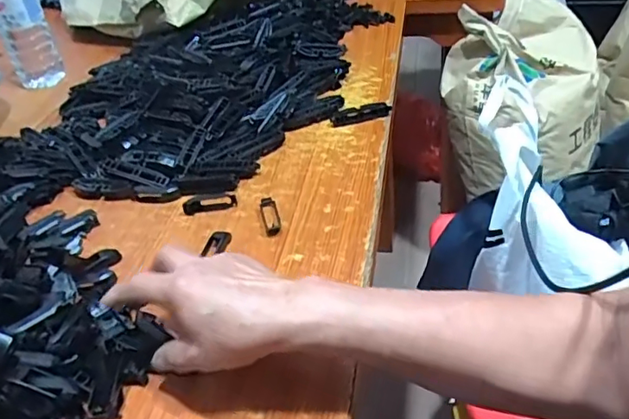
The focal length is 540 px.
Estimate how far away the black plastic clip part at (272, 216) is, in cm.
57.3
